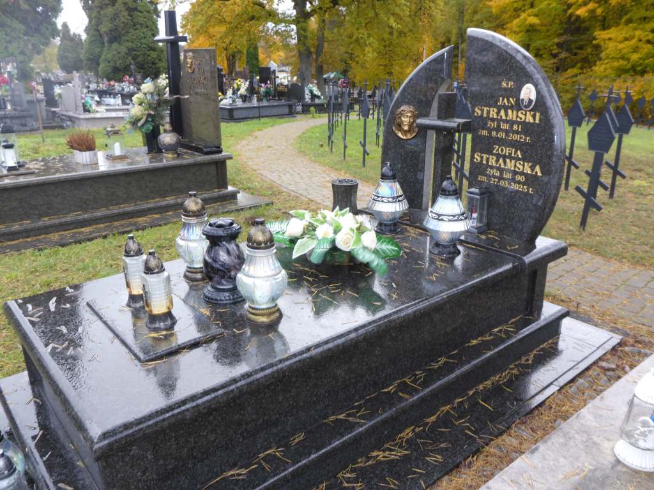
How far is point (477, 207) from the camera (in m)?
2.72
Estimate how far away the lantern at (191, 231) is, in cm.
196.1
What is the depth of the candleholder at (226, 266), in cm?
184.1
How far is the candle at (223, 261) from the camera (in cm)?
184.1
